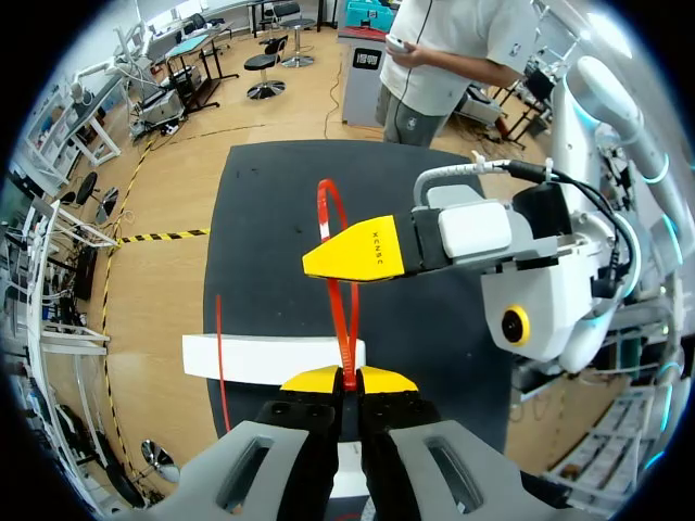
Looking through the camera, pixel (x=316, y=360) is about 29.1 cm away.
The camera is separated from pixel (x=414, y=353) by 41.8 cm.
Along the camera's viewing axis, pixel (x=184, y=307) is 105.5 cm out.
